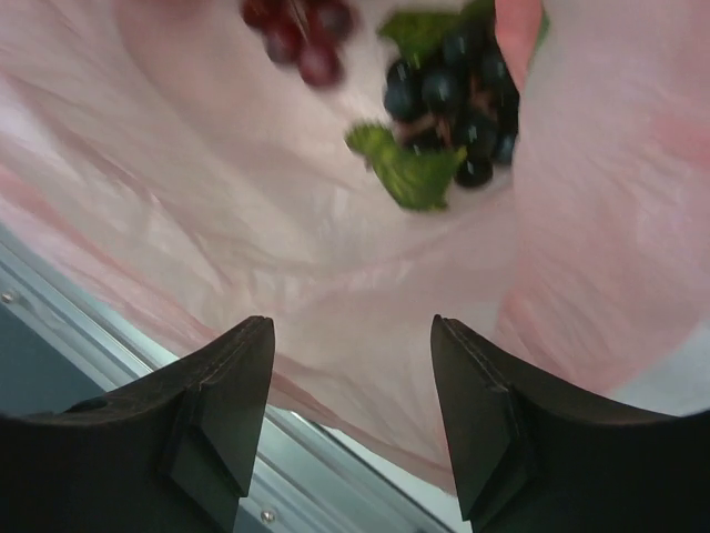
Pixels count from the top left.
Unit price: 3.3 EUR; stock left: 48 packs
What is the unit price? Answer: 3.3 EUR
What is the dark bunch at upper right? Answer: Dark grapes
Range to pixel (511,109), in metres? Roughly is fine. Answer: 0.17 m
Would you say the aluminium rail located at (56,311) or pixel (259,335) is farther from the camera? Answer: the aluminium rail located at (56,311)
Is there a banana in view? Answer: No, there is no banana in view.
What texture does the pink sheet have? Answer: Wrinkled and creased
